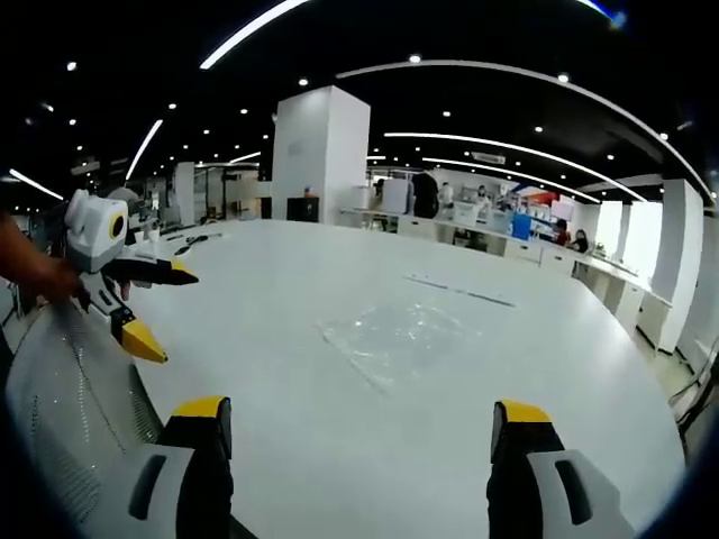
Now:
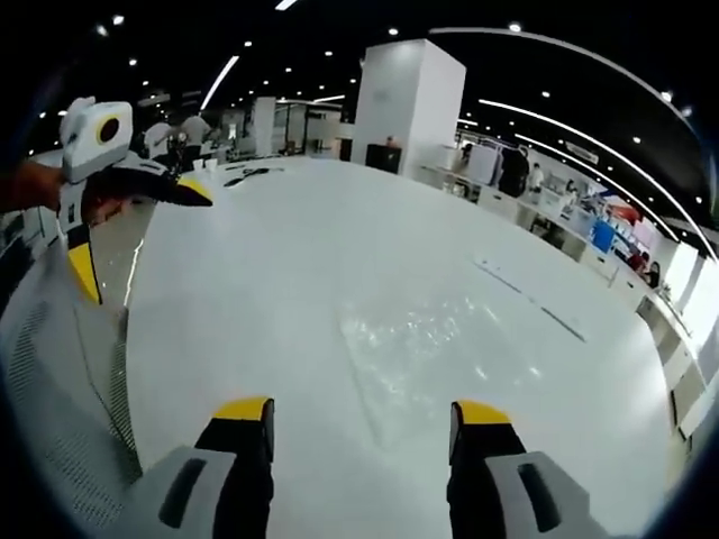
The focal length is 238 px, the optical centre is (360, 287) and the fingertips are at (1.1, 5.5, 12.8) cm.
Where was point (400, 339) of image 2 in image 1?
[371, 333]
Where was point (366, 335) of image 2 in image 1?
[344, 335]
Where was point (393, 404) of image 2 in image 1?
[386, 370]
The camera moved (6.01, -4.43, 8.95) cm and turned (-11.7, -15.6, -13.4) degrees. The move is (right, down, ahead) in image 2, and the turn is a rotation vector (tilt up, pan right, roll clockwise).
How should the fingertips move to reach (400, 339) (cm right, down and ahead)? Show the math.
Match in image 1: (371, 333)
Lens distortion: small
Without the rotation = (371, 333) rotated by (11.7, 15.6, 13.4) degrees = (431, 294)
Shift in y = 294 − 339 = -45 px
Pixels from centre = 294 − 287 = 7 px
Depth = (focal length × move down − pixels from centre × move ahead) ÷ shift = (238 × (-4.43) − 7 × 8.95) ÷ (-45) = (-1054.34 − 62.65) ÷ (-45) = -1116.99 ÷ (-45) = 24.8 cm
Right of the camera ≈ 4.3 cm
Down from the camera ≈ 5.6 cm
Offset = (right, down, depth) − fingertips = (4.3, 5.6, 24.8) − (1.1, 5.5, 12.8) = (3.2, 0.1, 12.0) cm
Would the fingertips close on that exact spot? no
